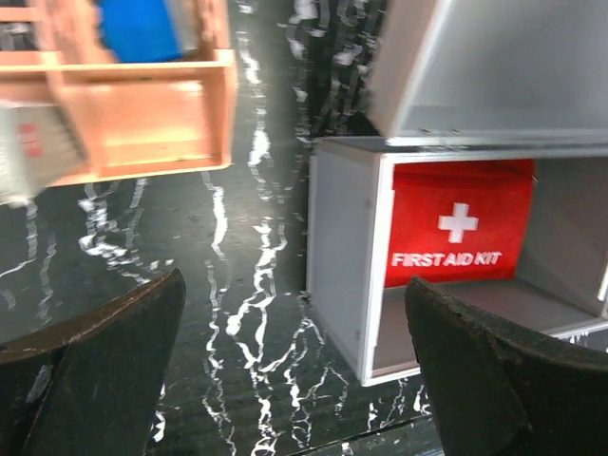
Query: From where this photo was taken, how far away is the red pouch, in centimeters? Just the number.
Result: 33.7
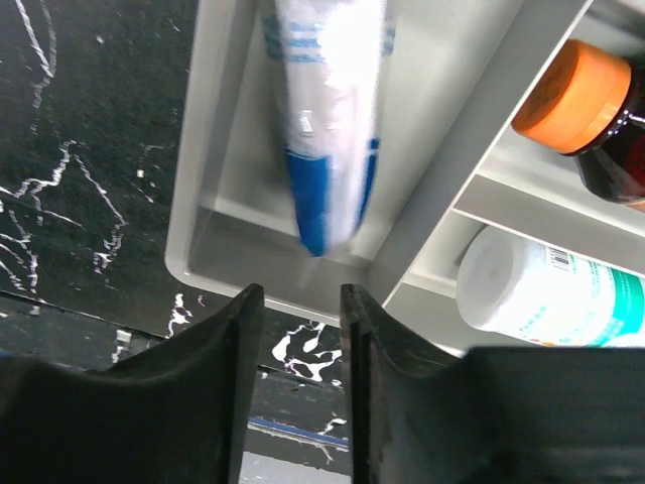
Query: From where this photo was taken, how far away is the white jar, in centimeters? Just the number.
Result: 14.0
